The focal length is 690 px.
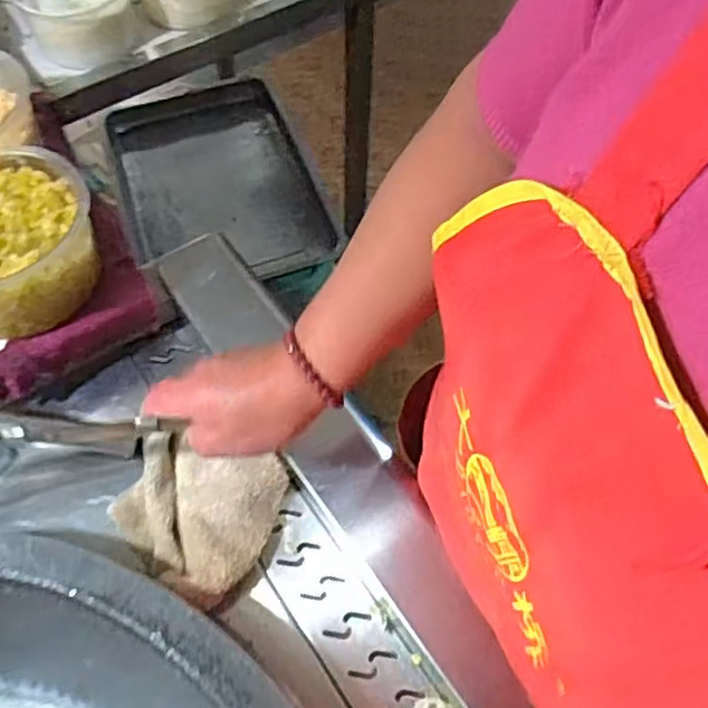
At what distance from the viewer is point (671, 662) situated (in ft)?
0.74

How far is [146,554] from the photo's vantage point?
0.56 m

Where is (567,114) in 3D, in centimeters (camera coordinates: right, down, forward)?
(7.7, -8.6, 24.4)

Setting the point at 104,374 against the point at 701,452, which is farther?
the point at 104,374

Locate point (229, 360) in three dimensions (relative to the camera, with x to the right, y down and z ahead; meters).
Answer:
(-0.083, 0.004, 0.459)

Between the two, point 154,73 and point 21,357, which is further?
point 154,73

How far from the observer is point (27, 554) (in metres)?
0.51

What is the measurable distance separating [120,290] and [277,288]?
50.2 cm

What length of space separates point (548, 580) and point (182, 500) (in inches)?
13.67

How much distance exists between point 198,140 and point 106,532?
983 mm

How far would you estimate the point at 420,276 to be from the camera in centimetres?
41.6

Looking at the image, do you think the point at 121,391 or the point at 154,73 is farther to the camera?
the point at 154,73

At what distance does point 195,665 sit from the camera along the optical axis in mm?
474

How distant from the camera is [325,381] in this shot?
432 mm

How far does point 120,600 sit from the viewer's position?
49.0 centimetres

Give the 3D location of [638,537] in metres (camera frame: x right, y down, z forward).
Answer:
(0.093, 0.060, 0.233)

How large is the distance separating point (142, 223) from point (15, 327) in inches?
28.56

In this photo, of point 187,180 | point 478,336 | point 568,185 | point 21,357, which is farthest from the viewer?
point 187,180

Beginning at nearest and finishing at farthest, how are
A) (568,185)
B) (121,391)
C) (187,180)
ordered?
(568,185) → (121,391) → (187,180)

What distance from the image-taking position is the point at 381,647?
1.763 ft

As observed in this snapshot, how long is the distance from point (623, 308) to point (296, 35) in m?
0.86

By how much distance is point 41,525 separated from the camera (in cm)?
57.5

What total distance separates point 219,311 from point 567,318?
0.43 meters
